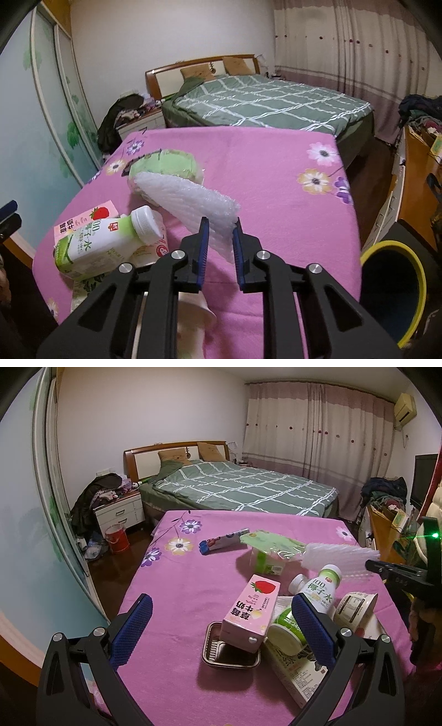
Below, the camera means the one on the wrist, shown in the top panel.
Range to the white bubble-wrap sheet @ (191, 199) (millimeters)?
131 mm.
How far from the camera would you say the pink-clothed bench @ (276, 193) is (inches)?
10.5 in.
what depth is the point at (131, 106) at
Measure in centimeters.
171.5 cm.
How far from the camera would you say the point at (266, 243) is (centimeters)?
20.5 cm.
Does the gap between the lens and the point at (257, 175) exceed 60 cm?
No.
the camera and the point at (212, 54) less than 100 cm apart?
No.
